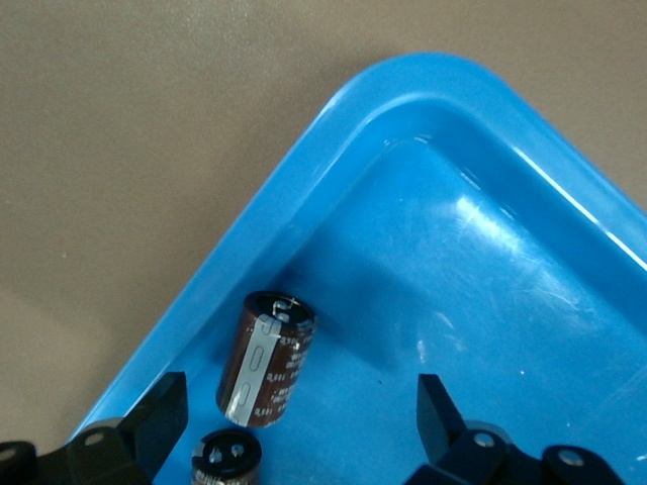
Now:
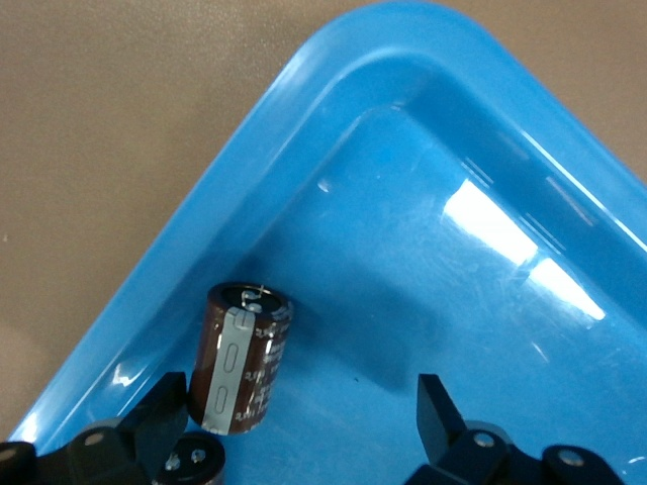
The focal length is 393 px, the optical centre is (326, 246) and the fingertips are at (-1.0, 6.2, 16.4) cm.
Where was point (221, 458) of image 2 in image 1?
[258, 452]
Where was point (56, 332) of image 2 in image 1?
[127, 329]
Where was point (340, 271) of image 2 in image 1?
[365, 282]
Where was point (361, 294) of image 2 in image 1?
[384, 303]
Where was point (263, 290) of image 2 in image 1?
[293, 301]
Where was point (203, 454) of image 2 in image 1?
[242, 448]
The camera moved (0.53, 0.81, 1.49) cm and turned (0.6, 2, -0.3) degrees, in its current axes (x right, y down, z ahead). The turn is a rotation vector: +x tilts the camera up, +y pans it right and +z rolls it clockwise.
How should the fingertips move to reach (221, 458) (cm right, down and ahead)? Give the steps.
Same point in image 1: (258, 452)
Lens distortion: small
With the camera's turn undone = (258, 452) rotated by (-0.6, -2, 0.3) degrees = (242, 458)
Shift in x = 242 - 221 = 21 px
Pixels from centre = 242 - 326 = -84 px
Depth = (focal length * move right - pixels from centre * move ahead) / shift = (393 * 0.53 - (-84) * 1.49) / 21 = (208.29 - (-125.16)) / 21 = 333.45 / 21 = 15.9 cm
Right of the camera = (x - centre x) * depth / focal length = (221 - 326) * 15.9 / 393 = -4.2 cm
Down from the camera = (y - centre y) * depth / focal length = (458 - 246) * 15.9 / 393 = 8.6 cm
Offset = (right, down, depth) - fingertips = (-4.2, 8.6, 15.9) - (-1.0, 6.2, 16.4) = (-3.2, 2.4, -0.5) cm
Between the fingers? no
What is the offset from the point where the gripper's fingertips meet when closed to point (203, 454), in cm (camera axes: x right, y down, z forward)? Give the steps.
Same point in image 1: (242, 448)
Lens distortion: small
With the camera's turn undone = (242, 448) rotated by (-0.6, -2, 0.3) degrees = (226, 454)
Shift in x = 226 - 203 = 23 px
Pixels from centre = 226 - 326 = -100 px
Depth = (focal length * move right - pixels from centre * move ahead) / shift = (393 * 0.53 - (-100) * 1.49) / 23 = (208.29 - (-149)) / 23 = 357.29 / 23 = 15.5 cm
Right of the camera = (x - centre x) * depth / focal length = (203 - 326) * 15.5 / 393 = -4.9 cm
Down from the camera = (y - centre y) * depth / focal length = (454 - 246) * 15.5 / 393 = 8.2 cm
Offset = (right, down, depth) - fingertips = (-4.9, 8.2, 15.5) - (-1.0, 6.2, 16.4) = (-3.9, 2.0, -0.9) cm
Between the fingers? no
